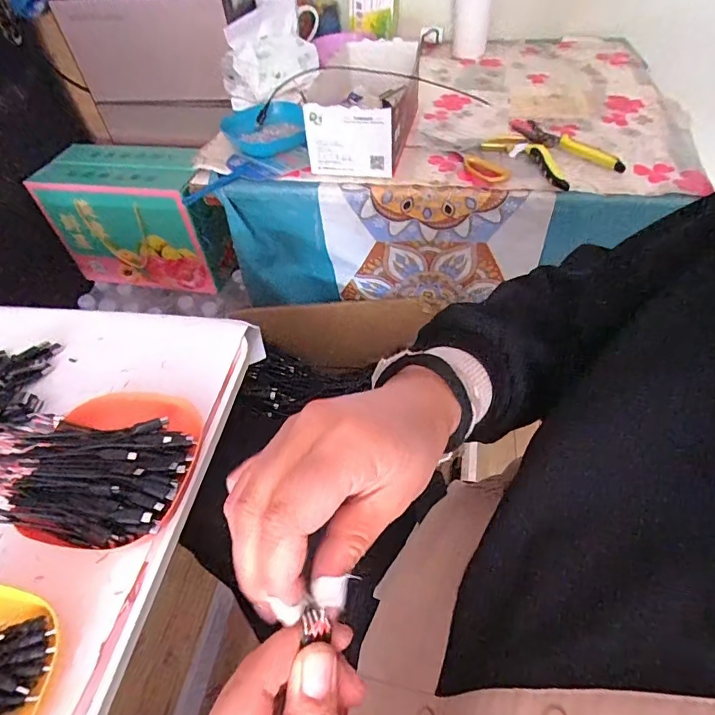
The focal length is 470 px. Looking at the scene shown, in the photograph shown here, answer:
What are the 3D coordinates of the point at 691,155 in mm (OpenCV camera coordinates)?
(467, -282, 657)

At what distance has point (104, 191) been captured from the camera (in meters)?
0.83

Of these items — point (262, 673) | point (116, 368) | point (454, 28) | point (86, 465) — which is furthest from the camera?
point (454, 28)

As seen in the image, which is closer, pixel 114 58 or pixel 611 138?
pixel 611 138

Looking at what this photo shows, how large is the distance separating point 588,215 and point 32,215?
993 millimetres

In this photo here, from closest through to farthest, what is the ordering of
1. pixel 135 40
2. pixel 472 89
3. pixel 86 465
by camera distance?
pixel 86 465
pixel 135 40
pixel 472 89

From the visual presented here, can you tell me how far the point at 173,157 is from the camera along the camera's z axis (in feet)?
2.90

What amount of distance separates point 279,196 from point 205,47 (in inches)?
11.41

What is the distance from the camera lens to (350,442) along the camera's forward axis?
194 mm

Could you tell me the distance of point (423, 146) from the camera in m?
0.71

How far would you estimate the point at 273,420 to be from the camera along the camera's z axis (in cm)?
70.1

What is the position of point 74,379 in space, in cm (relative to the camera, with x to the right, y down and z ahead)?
(-29.2, 2.2, 48.6)

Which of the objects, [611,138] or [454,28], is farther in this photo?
[454,28]

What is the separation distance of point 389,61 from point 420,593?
2.545ft

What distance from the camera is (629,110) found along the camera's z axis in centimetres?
75.3

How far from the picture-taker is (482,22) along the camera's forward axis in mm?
932

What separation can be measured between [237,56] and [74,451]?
0.67 m

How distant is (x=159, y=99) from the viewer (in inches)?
33.16

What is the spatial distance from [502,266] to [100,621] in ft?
2.09

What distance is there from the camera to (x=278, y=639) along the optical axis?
0.18 meters

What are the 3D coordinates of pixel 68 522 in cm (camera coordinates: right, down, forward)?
(-21.6, 12.4, 35.1)

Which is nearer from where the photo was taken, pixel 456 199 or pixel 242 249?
pixel 456 199

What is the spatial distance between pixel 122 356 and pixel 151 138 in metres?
0.62
